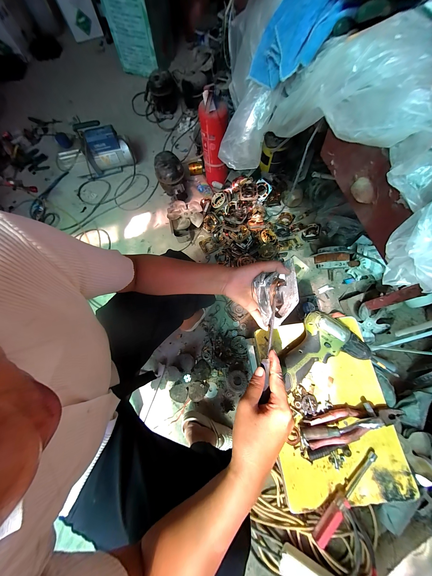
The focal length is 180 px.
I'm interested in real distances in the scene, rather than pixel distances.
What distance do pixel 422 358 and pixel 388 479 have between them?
26.65 inches

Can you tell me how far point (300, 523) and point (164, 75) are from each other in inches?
87.62

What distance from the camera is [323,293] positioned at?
882 mm

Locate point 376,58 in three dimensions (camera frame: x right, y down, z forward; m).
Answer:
(0.230, -0.328, 0.264)

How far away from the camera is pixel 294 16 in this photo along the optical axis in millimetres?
341

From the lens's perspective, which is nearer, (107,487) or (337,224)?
(107,487)

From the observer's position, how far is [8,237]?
16.5cm

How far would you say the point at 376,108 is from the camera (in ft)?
0.87

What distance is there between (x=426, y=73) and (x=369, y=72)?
69mm

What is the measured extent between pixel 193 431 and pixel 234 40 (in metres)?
1.21

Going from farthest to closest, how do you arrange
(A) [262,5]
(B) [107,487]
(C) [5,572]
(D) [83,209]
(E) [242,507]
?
(D) [83,209] > (A) [262,5] > (B) [107,487] > (E) [242,507] > (C) [5,572]

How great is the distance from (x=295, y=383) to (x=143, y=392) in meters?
0.67

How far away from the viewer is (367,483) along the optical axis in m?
0.34

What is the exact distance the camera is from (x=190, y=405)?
772mm

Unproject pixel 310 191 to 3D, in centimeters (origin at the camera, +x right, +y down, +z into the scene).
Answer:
(48.3, -49.2, 93.9)

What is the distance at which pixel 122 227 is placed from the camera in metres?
1.03

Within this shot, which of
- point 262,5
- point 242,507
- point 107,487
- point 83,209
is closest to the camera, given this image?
point 242,507

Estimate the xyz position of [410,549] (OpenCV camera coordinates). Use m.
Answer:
(0.673, 0.905, 0.638)

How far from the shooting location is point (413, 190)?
25.3 centimetres

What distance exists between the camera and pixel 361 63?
27.5 cm

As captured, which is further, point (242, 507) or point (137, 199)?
point (137, 199)

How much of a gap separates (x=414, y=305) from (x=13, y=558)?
3.775ft

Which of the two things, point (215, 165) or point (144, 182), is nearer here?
point (215, 165)
